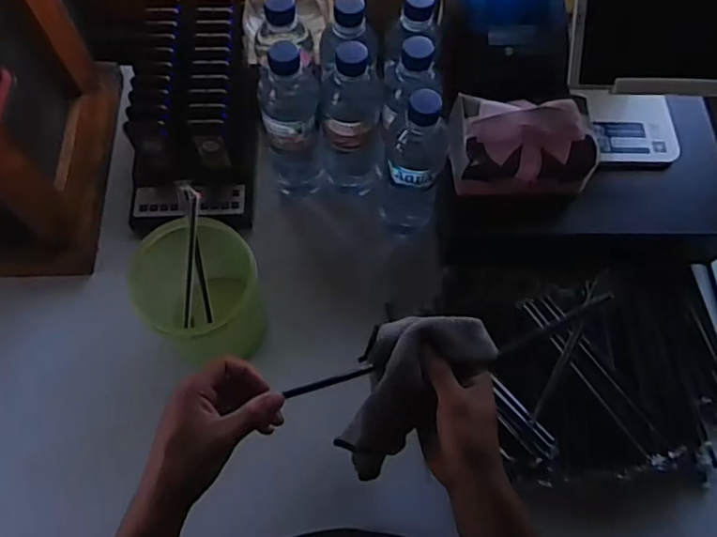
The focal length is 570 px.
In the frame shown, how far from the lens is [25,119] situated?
2.036 ft

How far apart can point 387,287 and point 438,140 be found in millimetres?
187

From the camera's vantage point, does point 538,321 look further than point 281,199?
No

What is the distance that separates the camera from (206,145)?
0.67 meters

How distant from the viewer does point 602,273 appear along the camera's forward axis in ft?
2.10

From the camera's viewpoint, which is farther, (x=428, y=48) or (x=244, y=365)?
(x=428, y=48)

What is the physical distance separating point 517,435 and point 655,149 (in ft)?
1.19

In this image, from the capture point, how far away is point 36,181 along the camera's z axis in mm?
605

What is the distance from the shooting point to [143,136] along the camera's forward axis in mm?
669

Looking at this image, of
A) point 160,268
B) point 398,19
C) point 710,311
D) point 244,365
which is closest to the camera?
point 244,365

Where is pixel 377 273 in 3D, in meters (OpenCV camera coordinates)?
(0.023, 0.006, 0.693)

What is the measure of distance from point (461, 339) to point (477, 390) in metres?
0.05

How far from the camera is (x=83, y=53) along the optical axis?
2.431ft

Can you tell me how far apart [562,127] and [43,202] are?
56.3 cm

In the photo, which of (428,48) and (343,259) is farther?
(343,259)

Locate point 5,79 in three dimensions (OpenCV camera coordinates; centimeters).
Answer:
(-35.9, -19.2, 57.7)

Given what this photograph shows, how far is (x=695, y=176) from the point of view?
65.5 cm

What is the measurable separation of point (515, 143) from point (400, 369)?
0.859ft

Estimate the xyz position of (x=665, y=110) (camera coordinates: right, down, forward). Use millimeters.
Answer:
(367, -189, 679)

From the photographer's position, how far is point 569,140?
23.03 inches

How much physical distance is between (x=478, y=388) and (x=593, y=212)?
34.0 centimetres

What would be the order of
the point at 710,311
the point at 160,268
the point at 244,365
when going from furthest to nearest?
1. the point at 710,311
2. the point at 160,268
3. the point at 244,365

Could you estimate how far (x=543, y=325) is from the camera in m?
0.62
